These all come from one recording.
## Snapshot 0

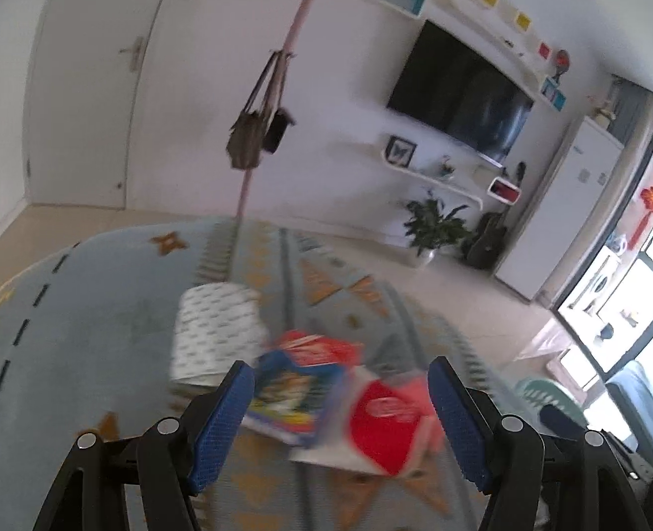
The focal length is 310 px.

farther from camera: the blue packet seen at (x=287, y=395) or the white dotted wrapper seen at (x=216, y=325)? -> The white dotted wrapper is deeper.
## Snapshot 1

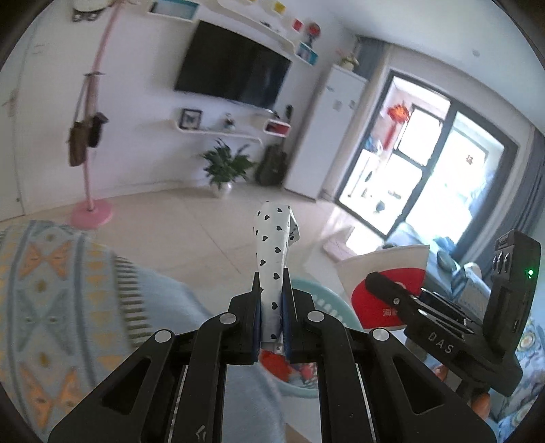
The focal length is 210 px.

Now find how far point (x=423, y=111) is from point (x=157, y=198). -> About 4219 millimetres.
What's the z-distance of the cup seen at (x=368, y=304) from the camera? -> It's roughly 152 millimetres from the lens.
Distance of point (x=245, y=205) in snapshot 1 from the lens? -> 2013 millimetres, roughly.
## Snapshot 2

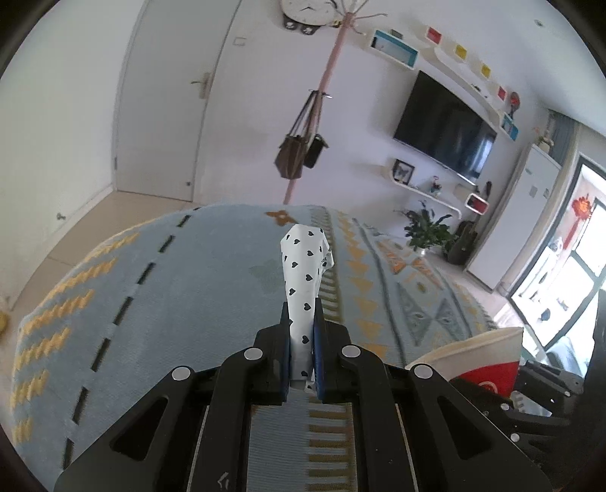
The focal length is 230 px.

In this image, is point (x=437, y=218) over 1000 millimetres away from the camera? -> yep
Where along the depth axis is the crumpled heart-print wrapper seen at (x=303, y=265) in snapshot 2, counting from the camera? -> 122 millimetres.
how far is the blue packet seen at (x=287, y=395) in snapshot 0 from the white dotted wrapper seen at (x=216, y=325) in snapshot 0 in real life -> Somewhere around 75 millimetres.
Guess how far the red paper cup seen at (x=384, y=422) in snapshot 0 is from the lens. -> About 184 millimetres from the camera.
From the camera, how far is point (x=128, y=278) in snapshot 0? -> Estimated at 234 millimetres.
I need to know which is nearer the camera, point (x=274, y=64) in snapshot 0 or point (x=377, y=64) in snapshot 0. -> I'd say point (x=274, y=64) in snapshot 0.
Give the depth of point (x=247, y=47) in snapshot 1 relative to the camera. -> I'd estimate 1305 millimetres.
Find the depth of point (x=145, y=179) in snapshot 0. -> Roughly 1518 millimetres.
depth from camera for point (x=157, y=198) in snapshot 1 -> Point (x=157, y=198) in snapshot 1 sits about 1604 millimetres away.
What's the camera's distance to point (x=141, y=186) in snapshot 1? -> It's roughly 1549 millimetres from the lens.
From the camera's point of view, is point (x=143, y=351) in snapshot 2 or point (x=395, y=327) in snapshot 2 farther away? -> That would be point (x=395, y=327) in snapshot 2.
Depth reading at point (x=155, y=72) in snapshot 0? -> 1169 millimetres.
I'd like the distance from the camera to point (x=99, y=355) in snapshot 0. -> 172 millimetres, roughly.
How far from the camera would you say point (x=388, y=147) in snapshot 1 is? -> It's about 3255 millimetres away.
